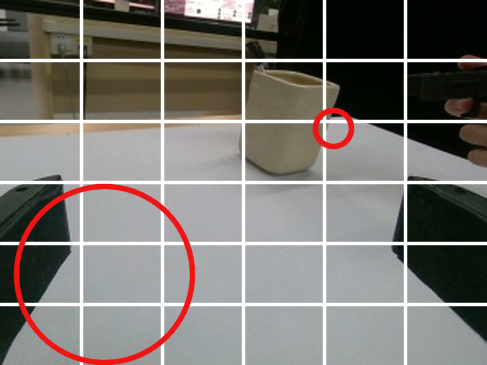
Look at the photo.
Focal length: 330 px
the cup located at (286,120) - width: 0.094 m
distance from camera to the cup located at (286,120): 0.357 m
